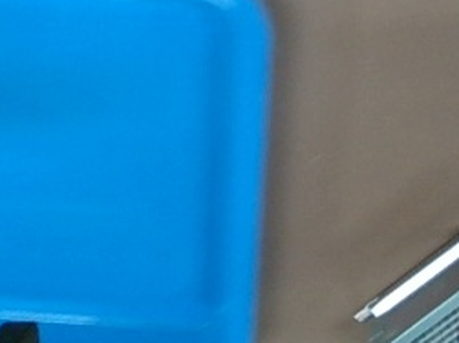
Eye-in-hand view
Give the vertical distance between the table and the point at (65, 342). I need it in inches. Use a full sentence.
Measured up from the table, the point at (65, 342) is at 0.6 in.

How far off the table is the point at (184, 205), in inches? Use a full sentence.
Measured up from the table, the point at (184, 205) is at 0.0 in.

